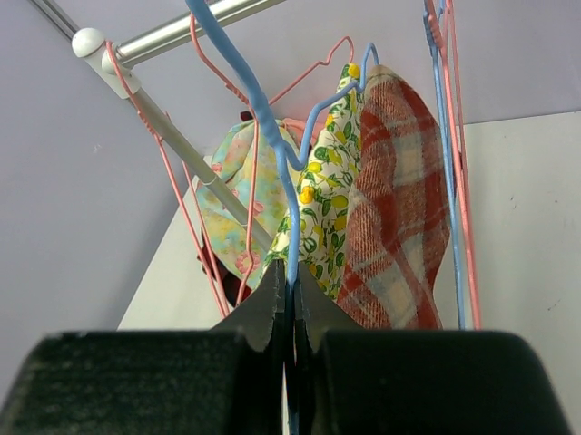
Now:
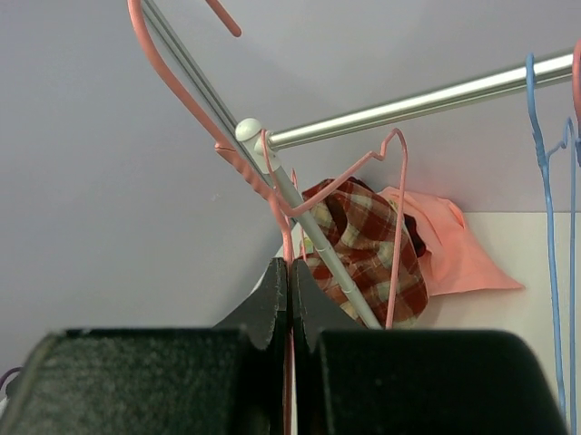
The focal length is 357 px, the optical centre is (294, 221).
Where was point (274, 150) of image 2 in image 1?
[127, 67]
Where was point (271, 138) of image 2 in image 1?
[120, 51]
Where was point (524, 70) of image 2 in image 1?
out of view
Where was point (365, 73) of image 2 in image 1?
out of view
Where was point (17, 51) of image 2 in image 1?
out of view
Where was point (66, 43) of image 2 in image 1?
out of view
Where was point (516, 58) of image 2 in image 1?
out of view
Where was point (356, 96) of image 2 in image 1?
hidden
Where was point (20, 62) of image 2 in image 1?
out of view
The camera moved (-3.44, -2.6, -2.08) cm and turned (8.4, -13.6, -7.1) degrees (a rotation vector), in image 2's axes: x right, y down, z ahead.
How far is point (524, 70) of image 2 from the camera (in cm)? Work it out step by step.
In image 1: out of view, so can't triangulate
Depth ≈ 22.5 cm
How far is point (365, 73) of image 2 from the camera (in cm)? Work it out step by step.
In image 1: out of view, so can't triangulate
Depth ≈ 73.0 cm
